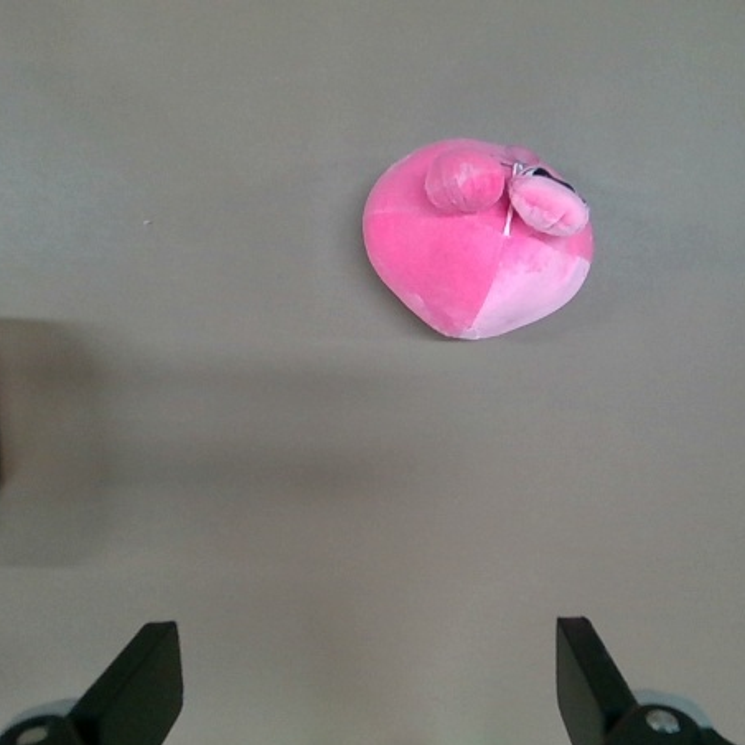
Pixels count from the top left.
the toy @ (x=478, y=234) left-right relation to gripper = Right.
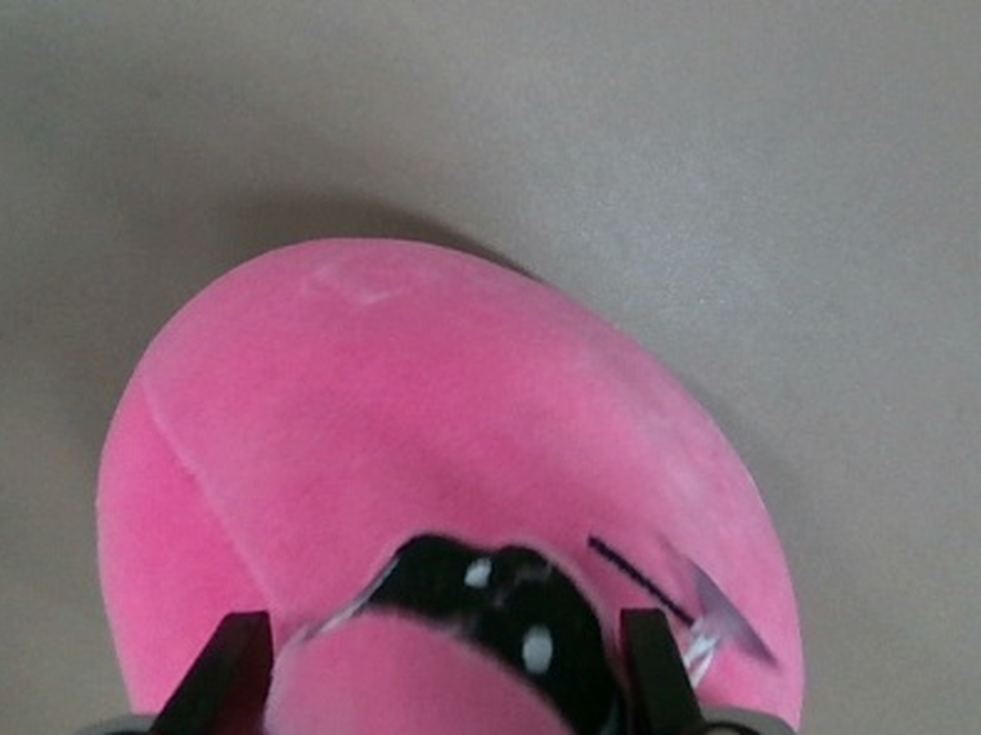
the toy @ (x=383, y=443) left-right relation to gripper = Left.
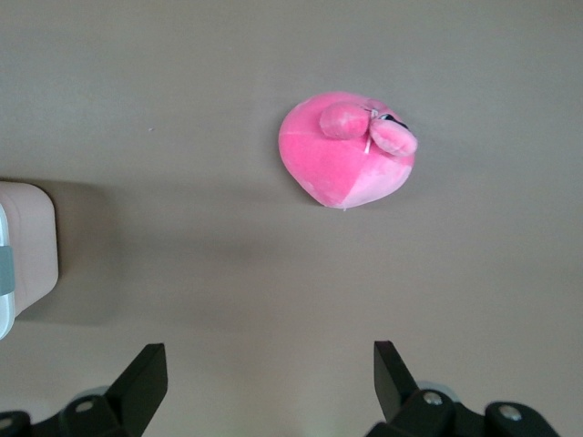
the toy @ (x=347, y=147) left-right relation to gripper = Right.
